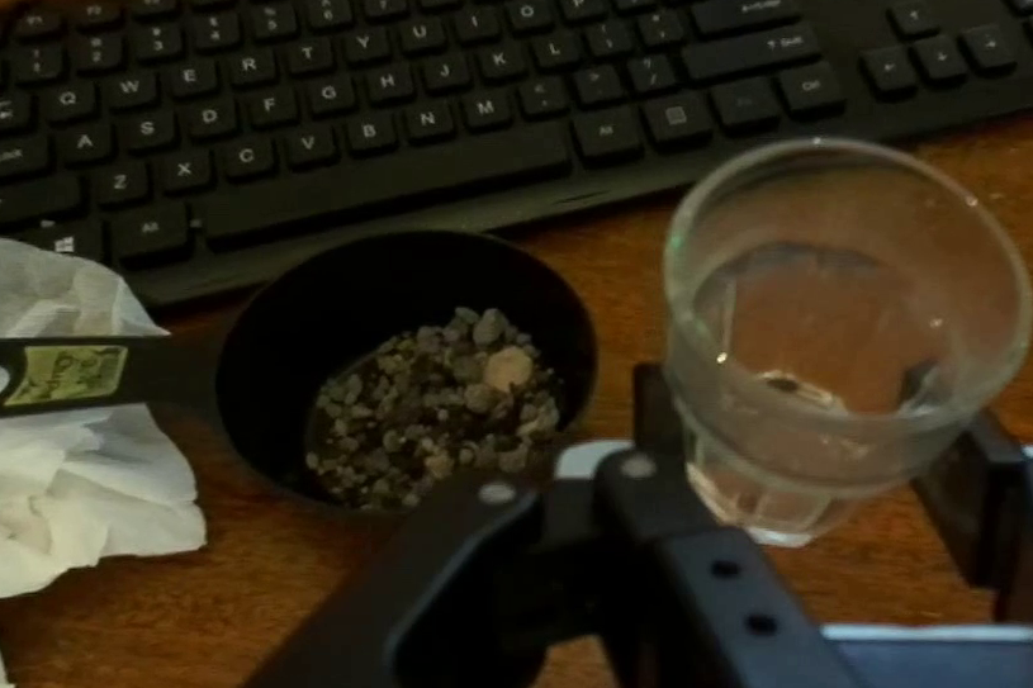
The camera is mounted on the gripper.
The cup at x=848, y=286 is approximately 58 mm in width.
